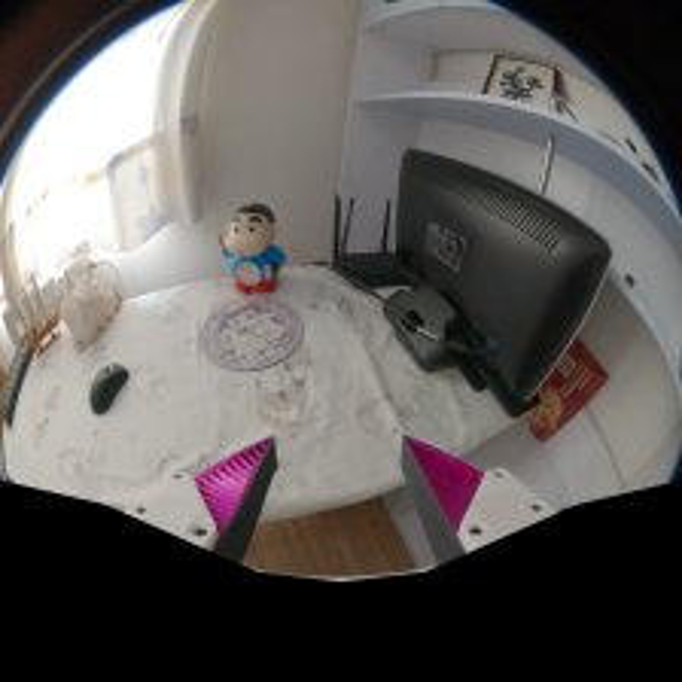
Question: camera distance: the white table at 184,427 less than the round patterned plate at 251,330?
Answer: yes

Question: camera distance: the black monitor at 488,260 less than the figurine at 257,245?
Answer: yes

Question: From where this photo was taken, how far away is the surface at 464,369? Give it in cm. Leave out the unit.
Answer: 52.0

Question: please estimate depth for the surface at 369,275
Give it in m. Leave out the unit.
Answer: 0.715

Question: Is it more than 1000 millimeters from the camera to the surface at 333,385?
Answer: no

